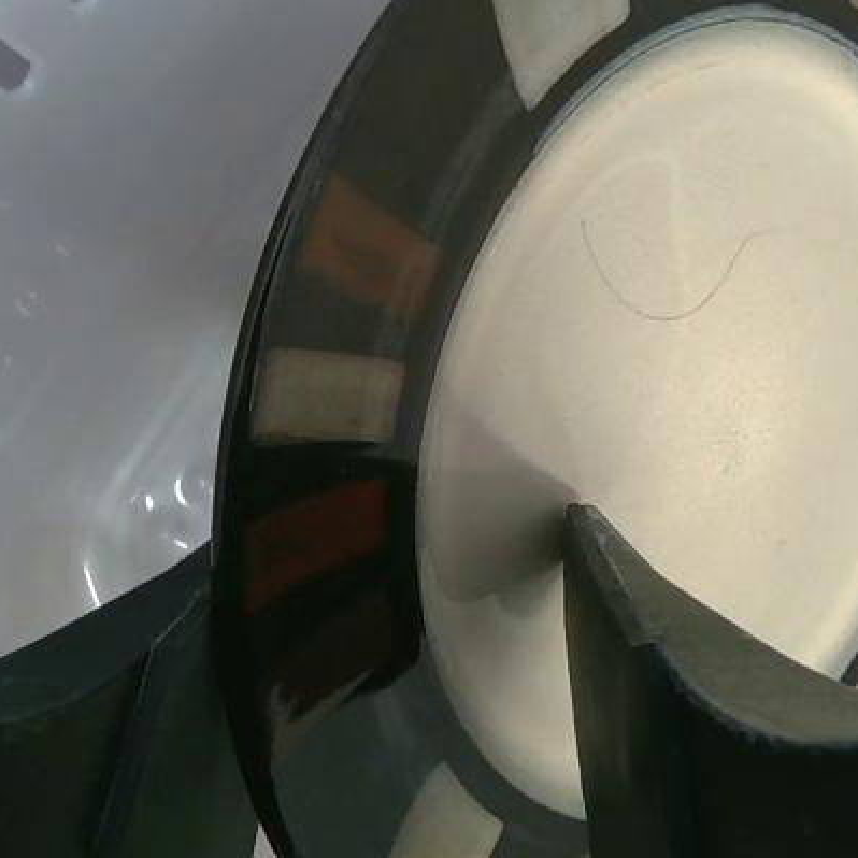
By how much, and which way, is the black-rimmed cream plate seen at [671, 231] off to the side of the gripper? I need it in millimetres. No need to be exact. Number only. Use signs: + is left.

-41

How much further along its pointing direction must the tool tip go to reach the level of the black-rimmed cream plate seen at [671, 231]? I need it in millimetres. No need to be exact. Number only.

29

